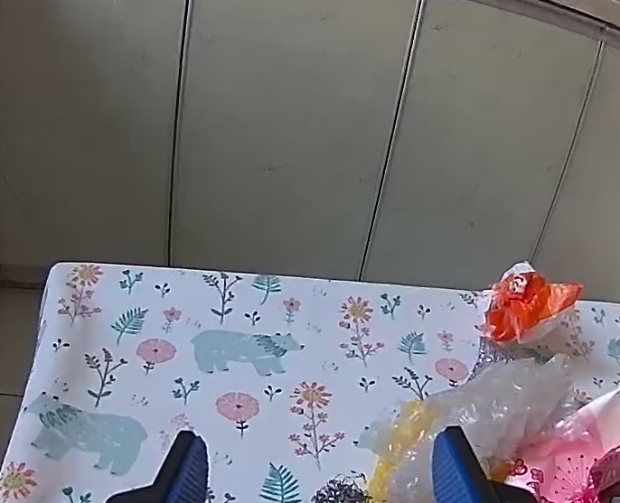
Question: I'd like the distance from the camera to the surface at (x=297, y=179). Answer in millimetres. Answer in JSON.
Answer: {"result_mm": 1043}

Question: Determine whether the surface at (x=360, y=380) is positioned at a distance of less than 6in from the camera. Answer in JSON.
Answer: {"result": false}

